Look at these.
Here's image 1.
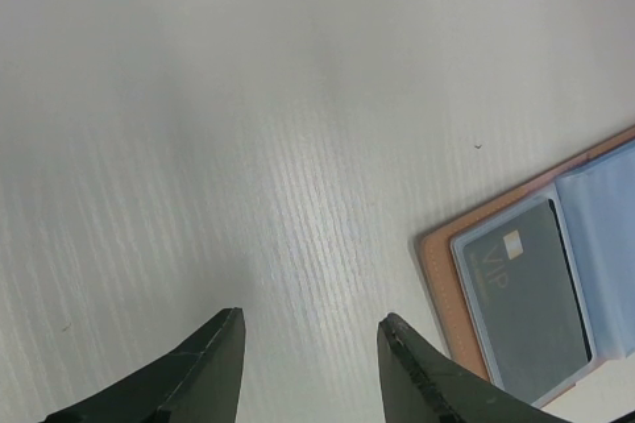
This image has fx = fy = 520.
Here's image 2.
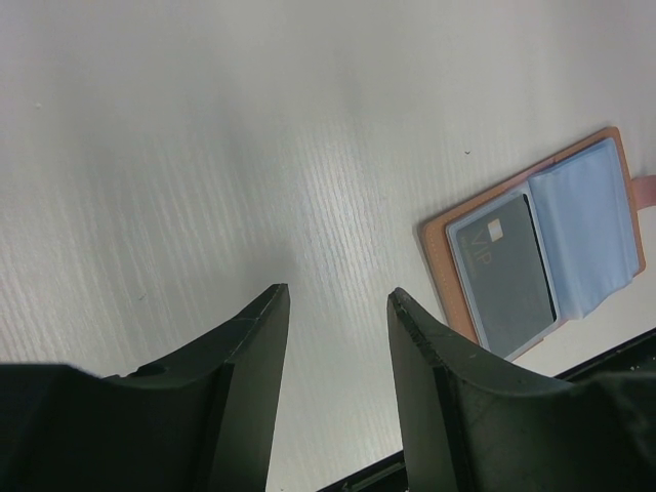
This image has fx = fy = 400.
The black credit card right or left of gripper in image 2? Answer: right
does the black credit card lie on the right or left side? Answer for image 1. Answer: right
